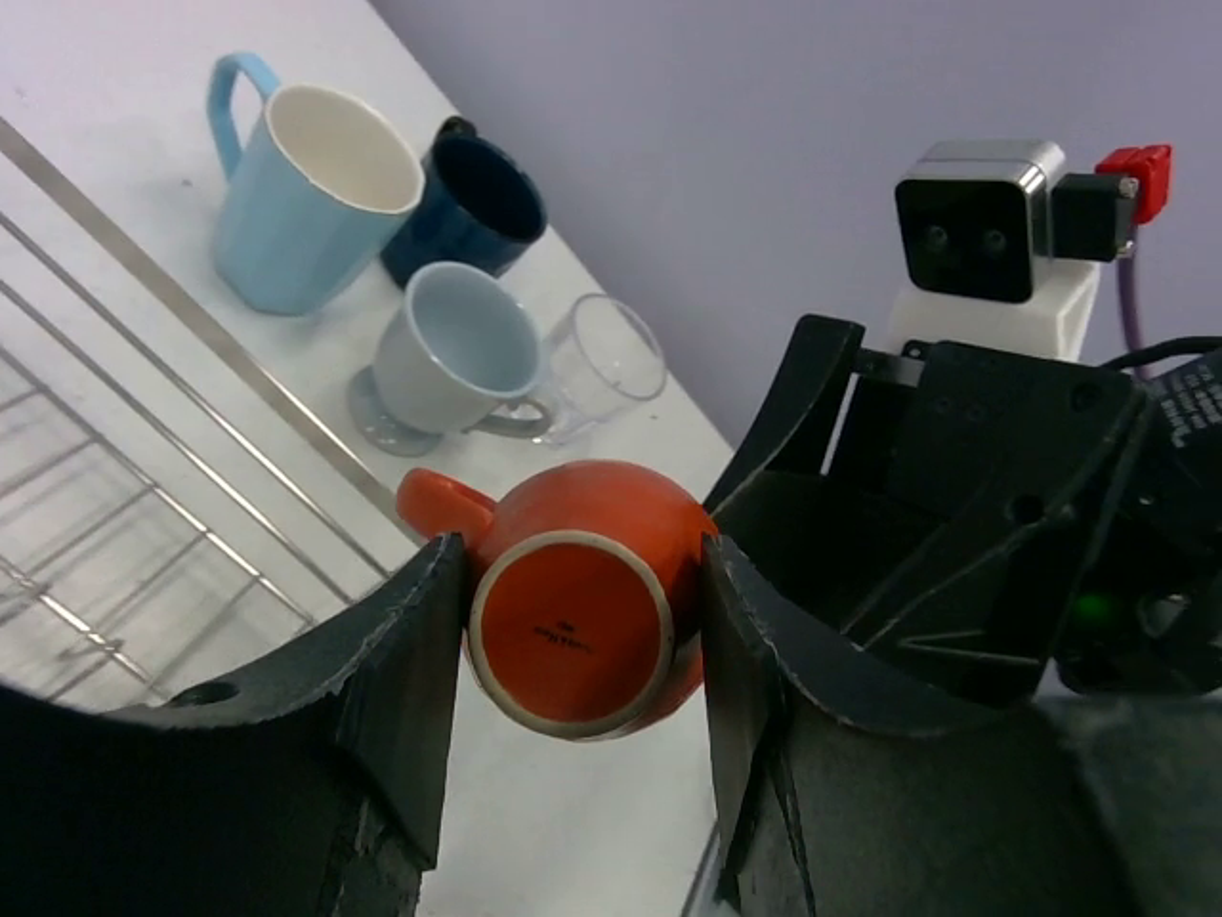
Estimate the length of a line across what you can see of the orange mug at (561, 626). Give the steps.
Physical size ≈ 5.6 cm
Opposite edges: (554, 468), (566, 737)
Size in pixels = √((566 - 554)² + (737 - 468)²) = 269 px
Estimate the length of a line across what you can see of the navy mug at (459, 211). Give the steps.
Physical size ≈ 11.9 cm
Opposite edges: (393, 278), (510, 161)
Size in pixels = √((510 - 393)² + (278 - 161)²) = 165 px
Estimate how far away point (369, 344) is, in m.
0.477
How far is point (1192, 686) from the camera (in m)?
0.270
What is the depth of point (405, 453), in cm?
45.5
